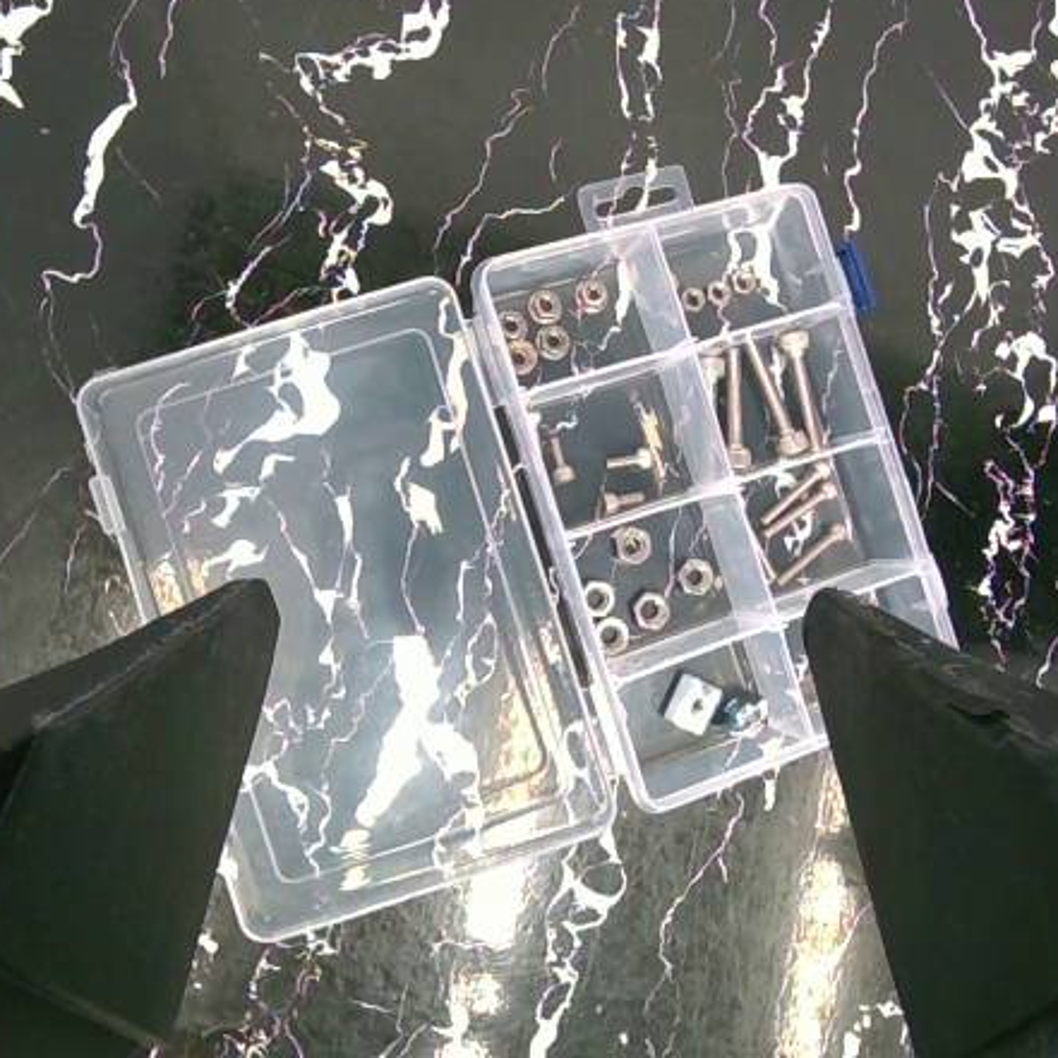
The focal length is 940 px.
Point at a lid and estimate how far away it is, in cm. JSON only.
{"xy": [317, 452], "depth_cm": 34.1}
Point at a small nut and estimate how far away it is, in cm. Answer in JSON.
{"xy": [653, 612], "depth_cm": 35.9}
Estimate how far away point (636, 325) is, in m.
0.368
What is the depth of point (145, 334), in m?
0.332
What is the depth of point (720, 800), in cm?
36.3
